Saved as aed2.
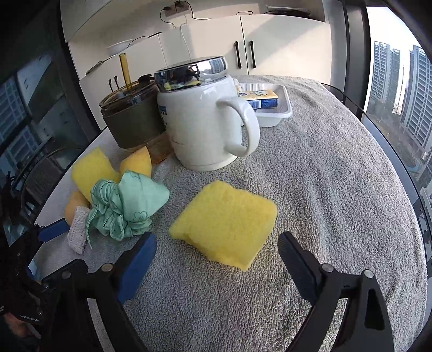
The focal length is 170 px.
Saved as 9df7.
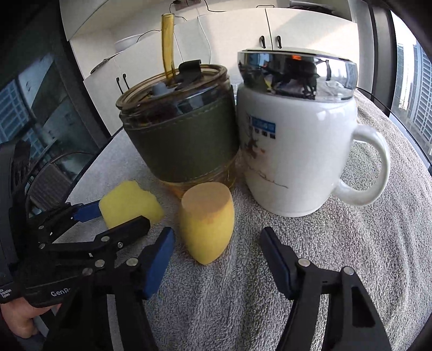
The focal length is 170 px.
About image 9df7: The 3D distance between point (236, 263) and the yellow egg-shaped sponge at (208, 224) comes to 42 mm.
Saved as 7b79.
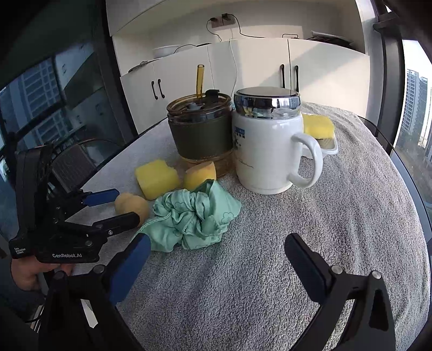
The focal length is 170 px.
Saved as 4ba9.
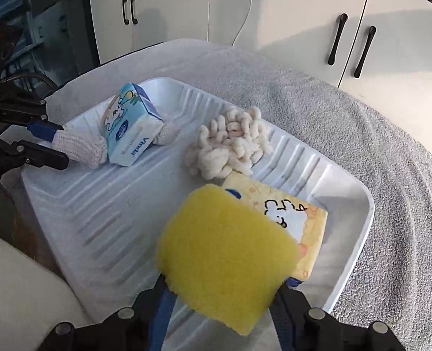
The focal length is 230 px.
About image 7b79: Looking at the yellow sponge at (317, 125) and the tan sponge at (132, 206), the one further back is the yellow sponge.
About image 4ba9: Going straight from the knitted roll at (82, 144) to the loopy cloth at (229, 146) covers 122 mm.
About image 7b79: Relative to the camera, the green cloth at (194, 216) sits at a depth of 147 mm.
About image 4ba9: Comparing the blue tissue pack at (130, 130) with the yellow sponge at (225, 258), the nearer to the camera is the yellow sponge.
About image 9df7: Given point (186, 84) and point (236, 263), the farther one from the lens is point (236, 263).
